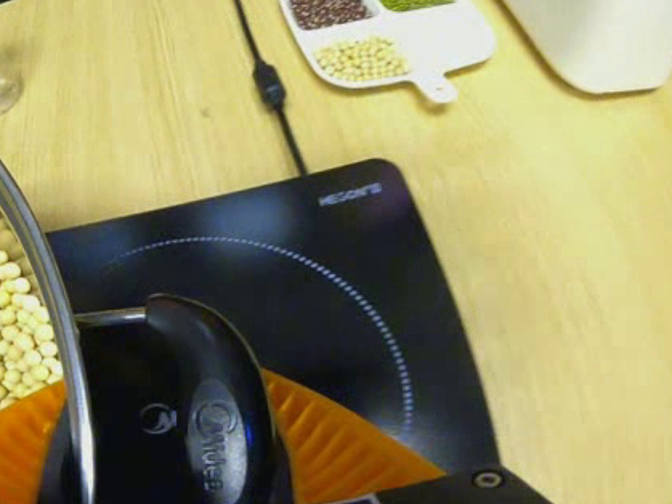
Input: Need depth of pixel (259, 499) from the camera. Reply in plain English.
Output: About 10.0cm.
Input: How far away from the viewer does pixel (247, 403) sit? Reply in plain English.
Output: It's roughly 10.9cm from the lens.
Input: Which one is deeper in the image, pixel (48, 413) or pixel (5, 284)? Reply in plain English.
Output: Pixel (5, 284) is deeper.
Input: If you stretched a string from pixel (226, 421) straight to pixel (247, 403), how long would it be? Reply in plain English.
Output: 0.6cm
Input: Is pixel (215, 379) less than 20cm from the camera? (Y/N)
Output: Y.
